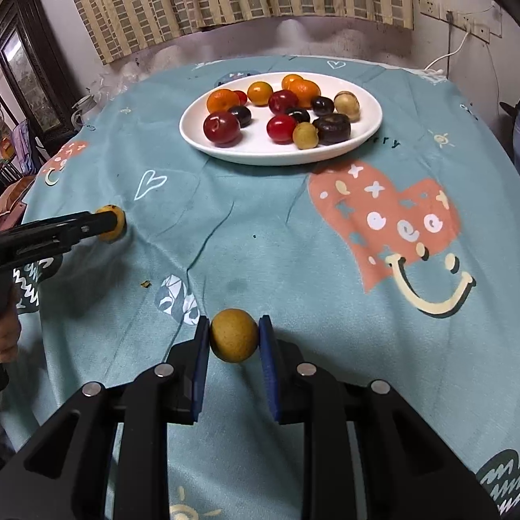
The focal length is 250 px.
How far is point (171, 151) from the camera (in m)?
0.299
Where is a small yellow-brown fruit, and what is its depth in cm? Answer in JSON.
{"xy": [234, 335], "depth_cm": 11.0}
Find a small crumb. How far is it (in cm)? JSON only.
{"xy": [145, 284], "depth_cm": 20.4}
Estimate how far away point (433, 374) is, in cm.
11.0
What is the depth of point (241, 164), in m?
0.248
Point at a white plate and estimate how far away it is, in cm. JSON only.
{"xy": [367, 132], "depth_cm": 18.9}
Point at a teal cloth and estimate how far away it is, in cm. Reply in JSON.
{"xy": [279, 240], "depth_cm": 19.2}
